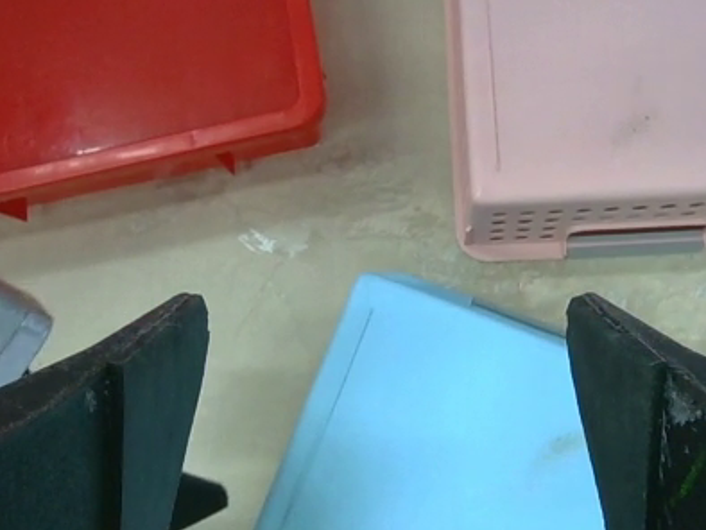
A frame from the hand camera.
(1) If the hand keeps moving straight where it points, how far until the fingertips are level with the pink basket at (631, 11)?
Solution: 24.1 centimeters
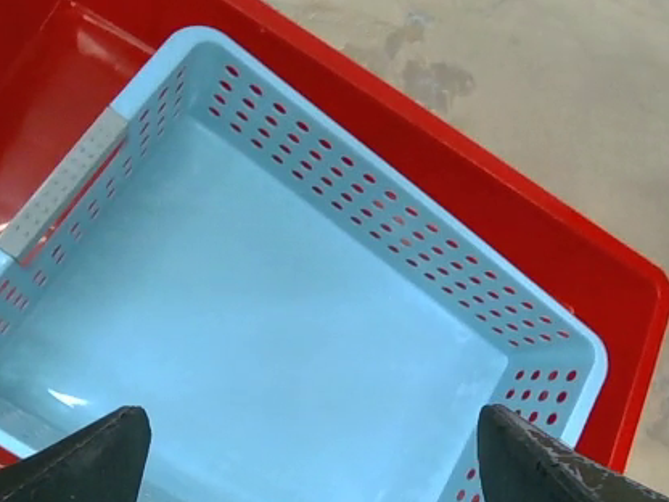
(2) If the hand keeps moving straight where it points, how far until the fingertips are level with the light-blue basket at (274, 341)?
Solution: 16.7 centimeters
